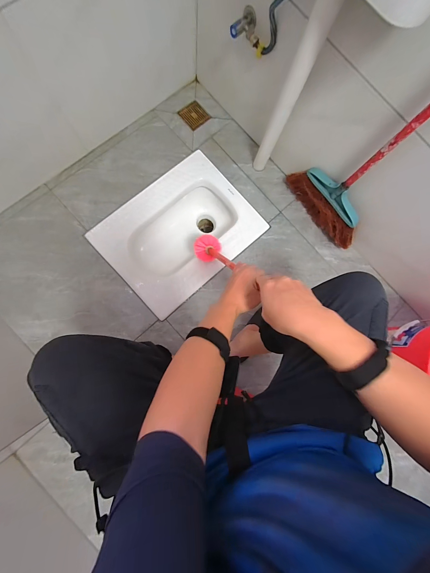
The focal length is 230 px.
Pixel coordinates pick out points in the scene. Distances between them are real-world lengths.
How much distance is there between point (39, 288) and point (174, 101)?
2.892 ft

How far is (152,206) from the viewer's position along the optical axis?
33.80 inches

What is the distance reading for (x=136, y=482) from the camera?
0.208m

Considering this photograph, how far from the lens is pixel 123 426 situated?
1.144 feet

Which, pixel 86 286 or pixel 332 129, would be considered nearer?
pixel 332 129

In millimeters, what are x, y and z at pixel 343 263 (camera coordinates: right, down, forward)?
(508, -90, 895)

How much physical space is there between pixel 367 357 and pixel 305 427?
0.179m

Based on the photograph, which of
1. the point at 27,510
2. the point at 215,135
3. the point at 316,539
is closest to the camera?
the point at 316,539

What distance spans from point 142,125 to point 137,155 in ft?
0.402

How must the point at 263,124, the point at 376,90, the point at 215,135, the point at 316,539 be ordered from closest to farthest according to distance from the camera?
the point at 316,539 < the point at 376,90 < the point at 263,124 < the point at 215,135

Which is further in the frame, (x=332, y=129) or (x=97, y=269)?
(x=97, y=269)

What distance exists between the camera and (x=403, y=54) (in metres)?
0.478

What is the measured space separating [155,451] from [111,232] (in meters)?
0.770

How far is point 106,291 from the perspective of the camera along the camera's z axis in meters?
0.795

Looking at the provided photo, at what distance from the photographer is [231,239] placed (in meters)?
0.855

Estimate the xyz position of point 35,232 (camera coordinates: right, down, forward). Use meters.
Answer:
(-0.624, -0.186, 0.801)

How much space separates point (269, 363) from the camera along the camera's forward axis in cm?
78.8

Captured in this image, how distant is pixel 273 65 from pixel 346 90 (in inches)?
8.44

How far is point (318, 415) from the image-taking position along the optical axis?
420 millimetres

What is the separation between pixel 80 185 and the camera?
2.759 ft

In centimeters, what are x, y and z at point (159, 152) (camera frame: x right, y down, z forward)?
(-21.1, -51.1, 88.3)

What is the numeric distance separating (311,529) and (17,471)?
88.6cm

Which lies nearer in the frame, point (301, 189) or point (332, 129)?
point (332, 129)
